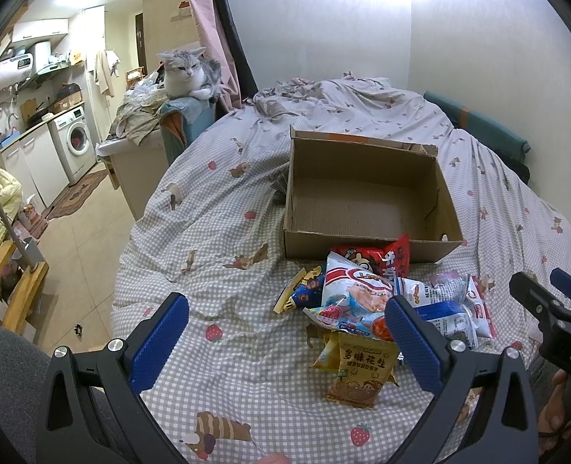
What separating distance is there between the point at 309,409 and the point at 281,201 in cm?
37.6

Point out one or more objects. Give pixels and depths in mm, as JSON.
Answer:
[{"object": "red packet", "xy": [394, 257], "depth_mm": 267}, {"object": "empty open cardboard box", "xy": [364, 199], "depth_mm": 435}, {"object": "yellow peanut packet", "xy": [360, 368], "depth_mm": 189}, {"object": "checked sheet", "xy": [217, 222], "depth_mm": 414}, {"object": "white shrimp-chip bag", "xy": [356, 289], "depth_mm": 225}]

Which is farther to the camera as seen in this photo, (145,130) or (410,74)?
(410,74)

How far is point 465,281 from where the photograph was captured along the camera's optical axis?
21.9cm

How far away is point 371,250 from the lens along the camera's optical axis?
11.27 inches

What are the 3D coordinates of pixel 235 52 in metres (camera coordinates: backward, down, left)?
(-1.002, -1.020, 0.284)

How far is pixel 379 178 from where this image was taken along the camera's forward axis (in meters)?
0.436

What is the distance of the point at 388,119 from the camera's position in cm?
105.6

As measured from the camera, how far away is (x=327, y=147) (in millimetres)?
384

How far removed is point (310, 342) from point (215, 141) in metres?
0.542

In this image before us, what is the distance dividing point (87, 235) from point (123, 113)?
0.995 metres

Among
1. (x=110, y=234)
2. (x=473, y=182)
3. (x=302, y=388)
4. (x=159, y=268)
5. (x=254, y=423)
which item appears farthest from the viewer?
(x=110, y=234)

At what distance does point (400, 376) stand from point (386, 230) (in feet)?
0.853

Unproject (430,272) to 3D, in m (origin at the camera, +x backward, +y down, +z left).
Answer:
(-0.332, 0.069, -0.246)

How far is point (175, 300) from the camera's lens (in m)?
0.096

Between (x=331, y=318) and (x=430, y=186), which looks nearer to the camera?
(x=331, y=318)

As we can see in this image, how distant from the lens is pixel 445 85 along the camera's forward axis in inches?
42.39

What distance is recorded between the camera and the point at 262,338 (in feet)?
0.840
